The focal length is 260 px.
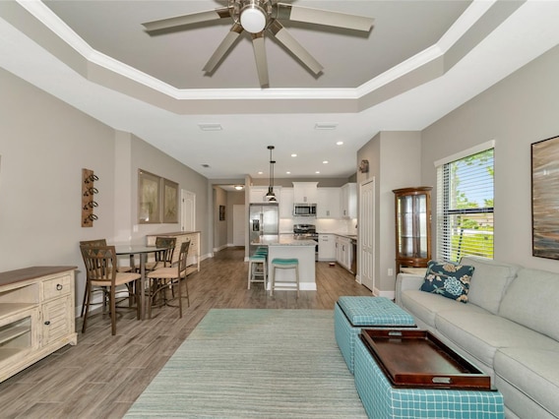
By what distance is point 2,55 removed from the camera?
2.31 m

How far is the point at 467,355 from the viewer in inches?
76.9

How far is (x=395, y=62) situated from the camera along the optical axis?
2.98m

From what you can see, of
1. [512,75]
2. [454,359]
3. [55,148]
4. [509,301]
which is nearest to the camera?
[454,359]

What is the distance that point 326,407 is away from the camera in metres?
1.82

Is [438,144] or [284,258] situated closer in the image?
[438,144]

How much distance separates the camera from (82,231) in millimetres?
3573

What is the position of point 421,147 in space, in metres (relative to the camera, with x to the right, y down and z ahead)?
(2.39, -1.05, 4.37)

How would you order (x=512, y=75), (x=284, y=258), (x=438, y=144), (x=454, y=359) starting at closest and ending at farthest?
1. (x=454, y=359)
2. (x=512, y=75)
3. (x=438, y=144)
4. (x=284, y=258)

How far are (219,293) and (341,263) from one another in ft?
12.8

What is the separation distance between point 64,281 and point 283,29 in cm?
301

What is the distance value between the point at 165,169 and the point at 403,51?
4943 mm

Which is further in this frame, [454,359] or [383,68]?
[383,68]

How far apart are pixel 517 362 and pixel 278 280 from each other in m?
3.57

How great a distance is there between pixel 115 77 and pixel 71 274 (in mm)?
2263

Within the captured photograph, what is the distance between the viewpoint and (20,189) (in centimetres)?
267

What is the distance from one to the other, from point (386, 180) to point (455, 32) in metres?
2.25

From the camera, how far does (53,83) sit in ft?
9.18

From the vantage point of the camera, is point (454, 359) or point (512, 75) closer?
point (454, 359)

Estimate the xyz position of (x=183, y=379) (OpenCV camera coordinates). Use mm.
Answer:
(-795, 1402, 2117)

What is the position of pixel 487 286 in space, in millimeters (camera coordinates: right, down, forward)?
(1961, 728, 2464)

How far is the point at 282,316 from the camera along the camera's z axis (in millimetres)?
3484

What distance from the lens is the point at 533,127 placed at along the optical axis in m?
2.39
